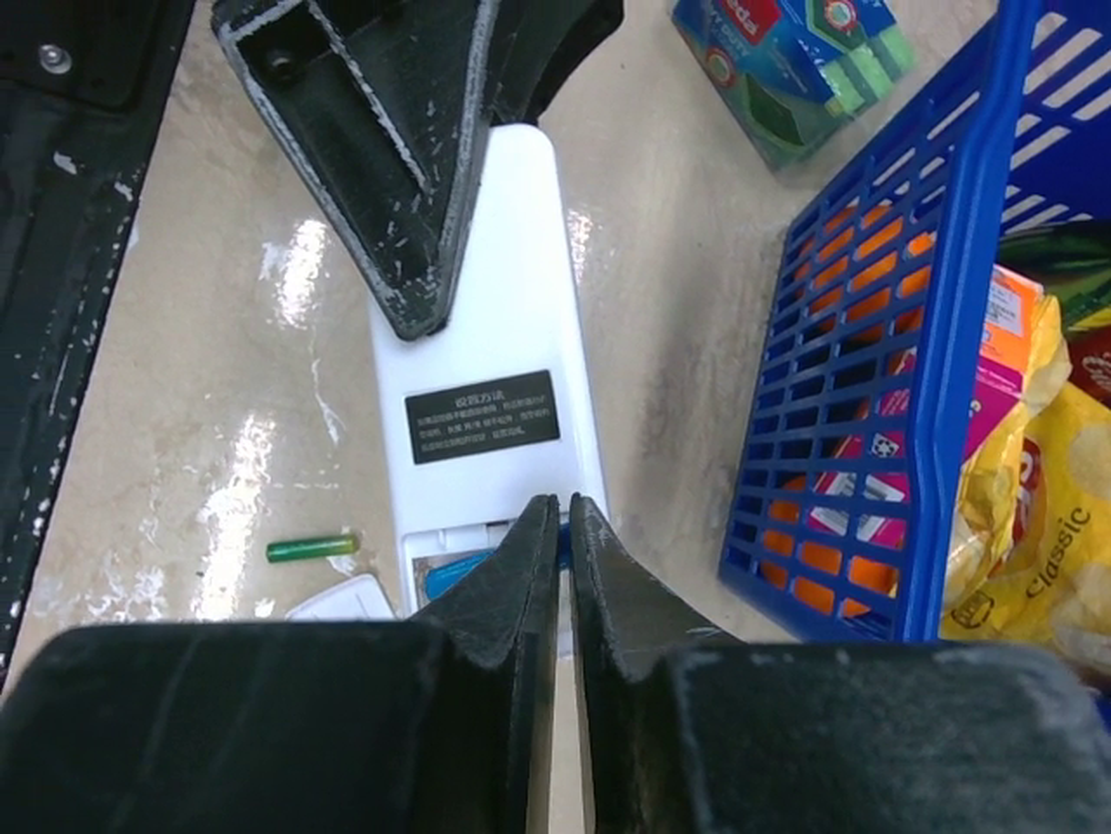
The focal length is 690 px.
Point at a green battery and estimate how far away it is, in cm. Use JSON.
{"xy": [334, 546], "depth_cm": 35.1}
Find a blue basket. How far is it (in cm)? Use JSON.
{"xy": [1059, 117], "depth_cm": 29.6}
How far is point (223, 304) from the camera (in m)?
0.353
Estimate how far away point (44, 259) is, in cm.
33.4
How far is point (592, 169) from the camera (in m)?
0.400
